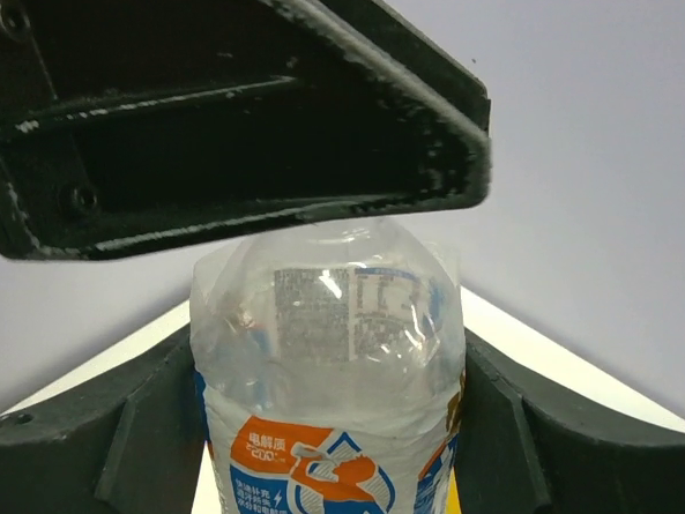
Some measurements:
So how far away from us is the point at 223,196 in this picture?
(A) 8.9cm
(B) 6.3cm
-> (A)
Tell me the distance from the viewpoint to the point at 4,121.
(A) 15.7cm
(B) 1.8cm
(C) 3.7cm
(D) 7.6cm
-> (D)
Say the depth of the point at 661,284.
(A) 44.6cm
(B) 26.1cm
(C) 76.1cm
(D) 15.3cm
-> (C)
What's the distance from my viewpoint to the point at 542,73?
(A) 35.3cm
(B) 103.9cm
(C) 50.5cm
(D) 72.5cm
-> (D)
The point at 269,57 nearer to the lens than the point at 552,337?
(A) No
(B) Yes
-> (B)
Say whether the point at 549,448 is located less than 14cm from the camera that shot this.
(A) No
(B) Yes
-> (B)
